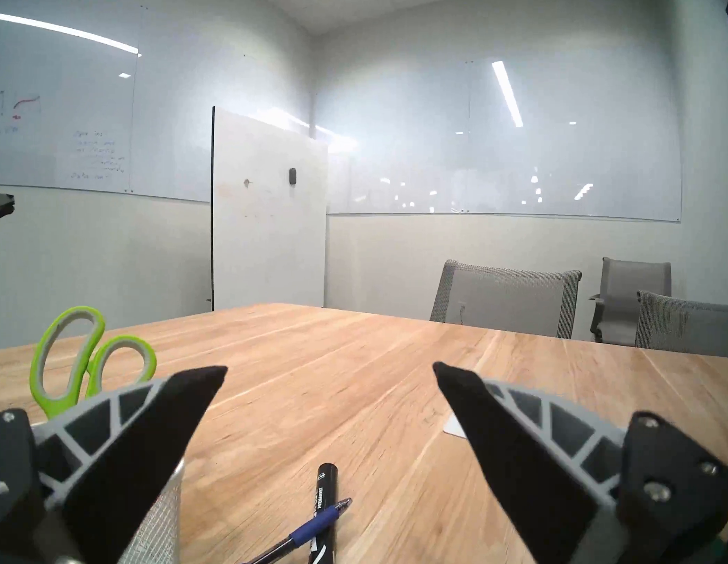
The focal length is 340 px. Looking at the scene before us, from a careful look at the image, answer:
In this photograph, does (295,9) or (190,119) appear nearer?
(190,119)

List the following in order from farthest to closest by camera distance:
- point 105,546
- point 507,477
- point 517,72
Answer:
point 517,72 > point 507,477 > point 105,546

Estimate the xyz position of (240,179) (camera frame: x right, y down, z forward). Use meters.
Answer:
(-0.821, -0.702, 2.178)

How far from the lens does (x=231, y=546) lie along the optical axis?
0.704 ft

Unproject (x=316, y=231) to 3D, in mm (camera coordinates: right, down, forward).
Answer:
(-405, -456, 2940)

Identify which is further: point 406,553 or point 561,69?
point 561,69

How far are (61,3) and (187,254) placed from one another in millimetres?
1689

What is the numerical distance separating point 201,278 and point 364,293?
1.443 meters

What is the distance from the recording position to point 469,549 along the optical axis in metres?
0.231

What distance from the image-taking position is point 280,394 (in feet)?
1.550

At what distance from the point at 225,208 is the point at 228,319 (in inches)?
56.32

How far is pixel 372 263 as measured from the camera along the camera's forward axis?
3056 mm

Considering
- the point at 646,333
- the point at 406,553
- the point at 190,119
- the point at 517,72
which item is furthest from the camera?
the point at 517,72

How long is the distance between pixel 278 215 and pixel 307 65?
1667 mm

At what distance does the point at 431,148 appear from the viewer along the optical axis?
2722 millimetres

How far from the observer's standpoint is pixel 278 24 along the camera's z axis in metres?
2.652

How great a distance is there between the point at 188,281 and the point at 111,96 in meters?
1.238

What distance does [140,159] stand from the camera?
1.808 meters

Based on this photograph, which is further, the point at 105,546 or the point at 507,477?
the point at 507,477

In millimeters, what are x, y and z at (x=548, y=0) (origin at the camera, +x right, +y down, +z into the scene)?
(1430, -2104, 2150)

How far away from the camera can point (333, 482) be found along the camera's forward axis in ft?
0.921

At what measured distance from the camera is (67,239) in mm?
1502

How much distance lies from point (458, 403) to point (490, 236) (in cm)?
265.8
